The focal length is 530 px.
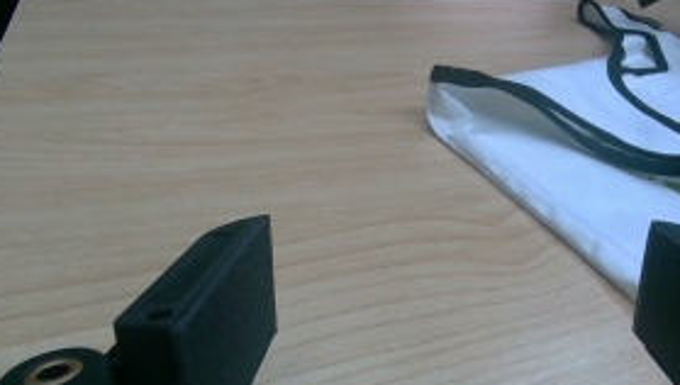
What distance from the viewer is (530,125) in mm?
281

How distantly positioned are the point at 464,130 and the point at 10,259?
199mm

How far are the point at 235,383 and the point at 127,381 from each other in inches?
0.77

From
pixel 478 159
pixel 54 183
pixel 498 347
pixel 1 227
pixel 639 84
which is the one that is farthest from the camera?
pixel 639 84

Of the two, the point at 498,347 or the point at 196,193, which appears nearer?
the point at 498,347

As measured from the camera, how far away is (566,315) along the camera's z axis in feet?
0.567

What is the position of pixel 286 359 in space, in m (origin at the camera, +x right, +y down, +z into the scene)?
(-0.015, 0.049, 0.157)

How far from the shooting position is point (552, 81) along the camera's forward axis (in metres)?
0.315

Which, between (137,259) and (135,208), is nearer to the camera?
(137,259)

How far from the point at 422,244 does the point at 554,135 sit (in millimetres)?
124

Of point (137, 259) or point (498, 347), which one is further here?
point (137, 259)

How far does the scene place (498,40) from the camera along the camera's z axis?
1.393 feet

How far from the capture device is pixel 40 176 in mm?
231

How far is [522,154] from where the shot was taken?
25.8cm

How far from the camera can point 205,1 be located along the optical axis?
453 millimetres

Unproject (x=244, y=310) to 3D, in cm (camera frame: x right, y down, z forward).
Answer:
(-1.5, 2.0, 8.9)

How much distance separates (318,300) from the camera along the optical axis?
176 millimetres

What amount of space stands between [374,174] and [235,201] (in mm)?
63

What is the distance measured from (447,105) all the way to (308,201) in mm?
101

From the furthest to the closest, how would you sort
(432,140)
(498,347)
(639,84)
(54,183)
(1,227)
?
(639,84)
(432,140)
(54,183)
(1,227)
(498,347)

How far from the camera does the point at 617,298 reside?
181 millimetres

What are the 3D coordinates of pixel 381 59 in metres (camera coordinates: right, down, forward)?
(0.030, -0.092, 0.369)

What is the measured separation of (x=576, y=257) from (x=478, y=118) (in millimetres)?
107
